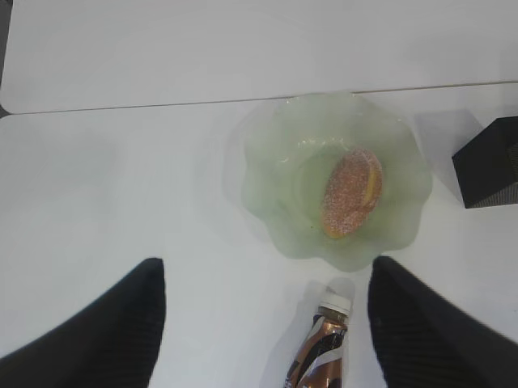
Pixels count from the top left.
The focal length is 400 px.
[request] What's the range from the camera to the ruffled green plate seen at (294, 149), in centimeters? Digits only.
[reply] 51.9
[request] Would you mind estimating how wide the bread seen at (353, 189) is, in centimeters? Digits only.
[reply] 5.8
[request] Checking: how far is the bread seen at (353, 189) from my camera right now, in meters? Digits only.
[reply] 0.445
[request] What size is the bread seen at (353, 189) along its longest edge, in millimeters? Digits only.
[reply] 112
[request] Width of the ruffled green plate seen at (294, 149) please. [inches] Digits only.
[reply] 8.3
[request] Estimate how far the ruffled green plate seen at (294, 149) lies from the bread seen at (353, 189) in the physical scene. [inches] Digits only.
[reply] 4.2
